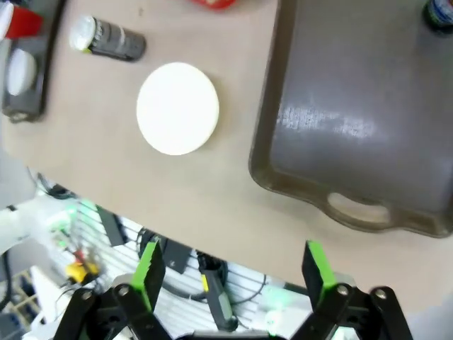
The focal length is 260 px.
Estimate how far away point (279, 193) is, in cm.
29.8
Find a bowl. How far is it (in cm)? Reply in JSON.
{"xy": [178, 108], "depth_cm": 30.1}
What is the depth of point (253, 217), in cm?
34.3
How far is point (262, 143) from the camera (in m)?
0.302
